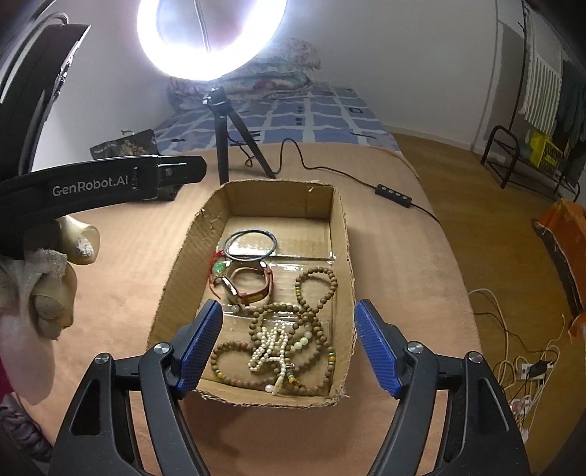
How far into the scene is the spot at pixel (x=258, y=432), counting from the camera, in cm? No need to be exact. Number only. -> 16
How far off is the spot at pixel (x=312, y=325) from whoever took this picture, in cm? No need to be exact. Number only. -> 21
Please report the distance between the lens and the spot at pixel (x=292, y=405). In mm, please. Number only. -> 130
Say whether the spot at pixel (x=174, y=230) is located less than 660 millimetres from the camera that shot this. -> yes
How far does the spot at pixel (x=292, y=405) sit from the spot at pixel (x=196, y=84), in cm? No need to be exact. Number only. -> 125
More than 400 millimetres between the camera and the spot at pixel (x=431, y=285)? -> no
